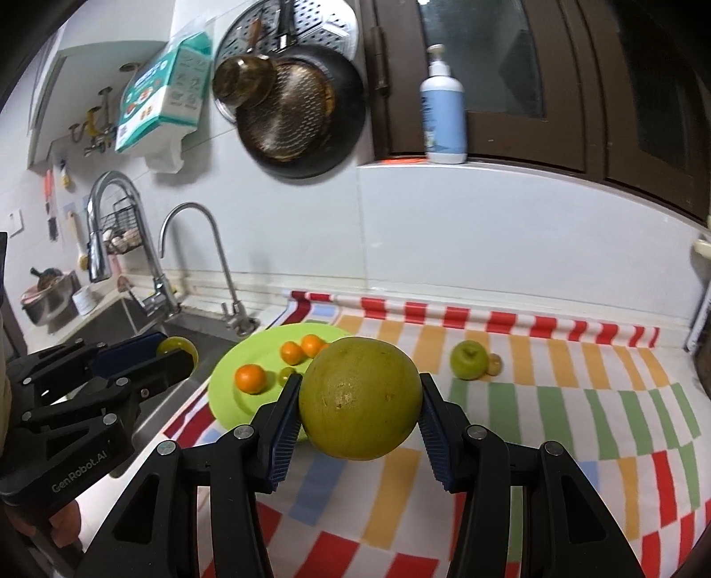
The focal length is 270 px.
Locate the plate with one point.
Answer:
(231,369)

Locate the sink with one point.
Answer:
[116, 316]

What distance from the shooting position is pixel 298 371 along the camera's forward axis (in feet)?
1.178

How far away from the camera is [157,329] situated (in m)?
0.533

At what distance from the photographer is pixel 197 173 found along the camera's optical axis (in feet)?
1.495

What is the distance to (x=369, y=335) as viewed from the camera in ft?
1.398

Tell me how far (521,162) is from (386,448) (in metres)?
0.442

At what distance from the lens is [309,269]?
48.9cm

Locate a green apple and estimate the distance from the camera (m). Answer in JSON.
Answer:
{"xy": [469, 359], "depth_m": 0.304}

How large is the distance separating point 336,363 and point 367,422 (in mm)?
23

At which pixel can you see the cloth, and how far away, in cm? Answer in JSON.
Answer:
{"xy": [578, 400], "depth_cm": 25.4}

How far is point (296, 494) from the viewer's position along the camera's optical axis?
210 millimetres

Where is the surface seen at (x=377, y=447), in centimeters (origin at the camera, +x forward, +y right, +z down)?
(8.8, 0.6, 5.0)

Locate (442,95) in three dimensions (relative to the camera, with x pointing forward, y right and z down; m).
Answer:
(0.274, 0.111, -0.282)

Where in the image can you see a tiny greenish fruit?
(287, 375)

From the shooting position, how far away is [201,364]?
16.33 inches

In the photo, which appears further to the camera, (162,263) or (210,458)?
(162,263)

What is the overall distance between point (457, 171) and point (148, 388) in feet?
1.293

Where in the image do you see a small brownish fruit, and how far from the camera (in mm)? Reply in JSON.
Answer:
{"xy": [494, 365], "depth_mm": 313}

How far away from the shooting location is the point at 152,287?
0.709 meters

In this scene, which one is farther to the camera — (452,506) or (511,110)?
(511,110)

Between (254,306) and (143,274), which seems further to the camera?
(143,274)

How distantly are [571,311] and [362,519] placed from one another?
0.418m
